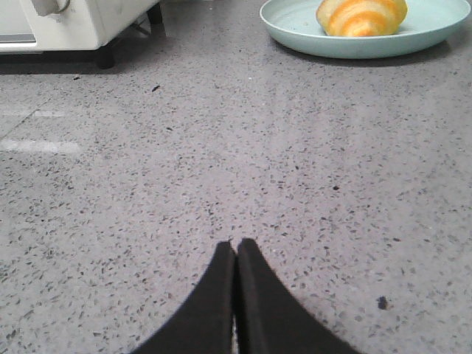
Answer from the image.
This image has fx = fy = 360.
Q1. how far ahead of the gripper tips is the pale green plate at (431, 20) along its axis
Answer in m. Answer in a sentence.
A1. Depth-wise, along the approach, the pale green plate at (431, 20) lies in front of the fingers by 0.301 m.

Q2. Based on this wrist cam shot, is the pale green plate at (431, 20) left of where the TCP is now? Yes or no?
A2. No.

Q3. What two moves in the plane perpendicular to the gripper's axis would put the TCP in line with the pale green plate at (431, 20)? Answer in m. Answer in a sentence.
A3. To line the gripper up with the pale green plate at (431, 20) in its own frame, it should move 0.201 m to the right and 0.083 m up.

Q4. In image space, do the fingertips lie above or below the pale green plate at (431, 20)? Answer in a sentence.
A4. In the camera image, the fingertips are below the pale green plate at (431, 20).

